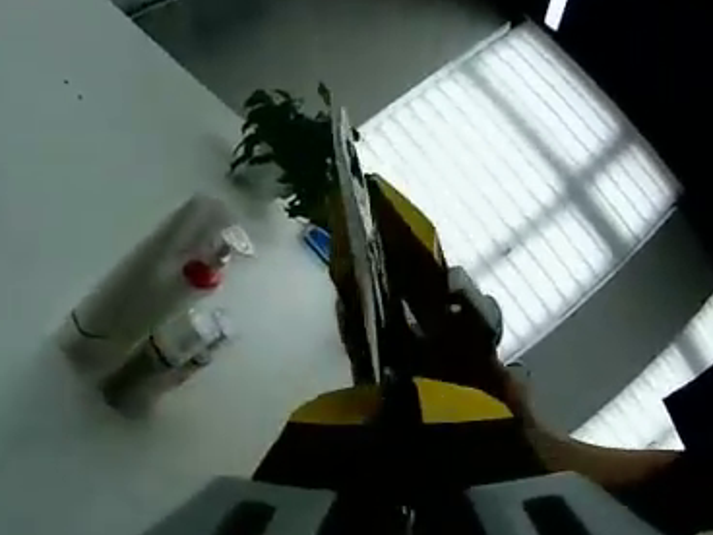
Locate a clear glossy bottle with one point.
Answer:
(171, 353)

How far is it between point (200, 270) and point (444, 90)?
8.590ft

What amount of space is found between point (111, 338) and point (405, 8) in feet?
9.960

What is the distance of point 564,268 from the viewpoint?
233.5 centimetres

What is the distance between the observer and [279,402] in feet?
1.754

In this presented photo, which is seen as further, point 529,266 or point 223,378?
point 529,266

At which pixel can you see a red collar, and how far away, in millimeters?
(204, 272), 304 millimeters

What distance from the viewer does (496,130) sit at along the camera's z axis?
8.028ft

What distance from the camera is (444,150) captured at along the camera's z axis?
2514mm

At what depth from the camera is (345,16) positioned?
8.585 ft

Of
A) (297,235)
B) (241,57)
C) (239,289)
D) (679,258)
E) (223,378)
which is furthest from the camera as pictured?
(241,57)

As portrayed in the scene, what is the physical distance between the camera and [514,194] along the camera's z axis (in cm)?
241.5

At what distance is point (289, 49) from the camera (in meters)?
2.673

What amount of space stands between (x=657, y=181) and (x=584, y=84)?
0.870 m

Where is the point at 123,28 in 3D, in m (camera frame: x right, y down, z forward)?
(-0.644, -0.594, 0.819)

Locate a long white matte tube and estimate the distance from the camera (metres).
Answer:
[144,272], 0.250 metres

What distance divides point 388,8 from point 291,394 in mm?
2897

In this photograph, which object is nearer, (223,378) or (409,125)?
(223,378)

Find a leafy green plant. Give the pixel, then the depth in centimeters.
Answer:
[279, 142], 95.9 centimeters

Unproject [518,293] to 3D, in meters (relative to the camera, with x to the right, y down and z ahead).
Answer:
(0.990, 0.186, 2.394)

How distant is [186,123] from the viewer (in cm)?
92.8
